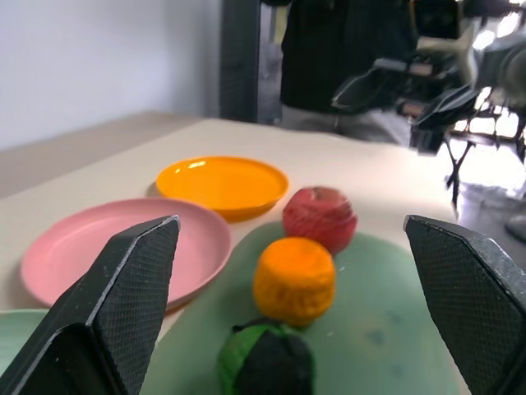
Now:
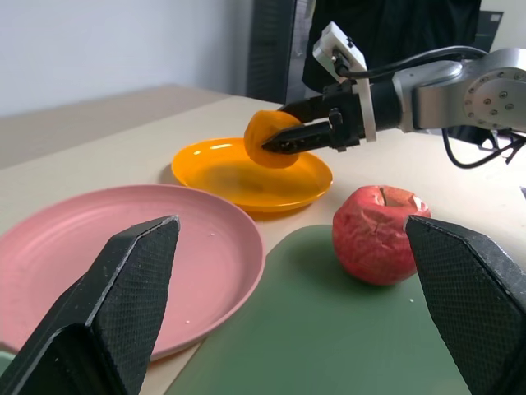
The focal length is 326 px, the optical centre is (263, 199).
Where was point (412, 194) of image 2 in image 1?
[337, 191]
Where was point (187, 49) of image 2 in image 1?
[162, 79]
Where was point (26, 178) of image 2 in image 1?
[34, 200]
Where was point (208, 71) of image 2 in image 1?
[182, 96]
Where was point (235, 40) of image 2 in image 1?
[206, 67]
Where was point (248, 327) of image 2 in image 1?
[221, 293]
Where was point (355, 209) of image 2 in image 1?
[295, 204]
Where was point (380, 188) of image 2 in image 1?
[314, 188]
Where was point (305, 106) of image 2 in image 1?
moved
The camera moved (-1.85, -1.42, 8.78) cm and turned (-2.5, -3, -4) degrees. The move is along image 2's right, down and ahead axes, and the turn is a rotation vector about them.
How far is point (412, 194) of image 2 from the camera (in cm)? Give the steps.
Same point in image 1: (337, 191)
Lens distortion: small
Without the rotation = (337, 191) rotated by (2.5, 3, 4) degrees = (356, 182)
Disparity in x = 356 - 412 = -56 px
Pixels from centre = 356 - 263 = 93 px
Depth = (focal length * move right - pixels from centre * move ahead) / disparity = (326 * (-1.85) - 93 * 8.78) / (-56) = (-603.1 - 816.54) / (-56) = -1419.64 / (-56) = 25.4 cm
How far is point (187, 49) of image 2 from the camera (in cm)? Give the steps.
Same point in image 1: (162, 79)
Lens distortion: small
Without the rotation = (162, 79) rotated by (2.5, 3, 4) degrees = (188, 58)
Disparity in y = 58 - 49 = 9 px, too small to triangulate
Estimated depth: about 89.6 cm
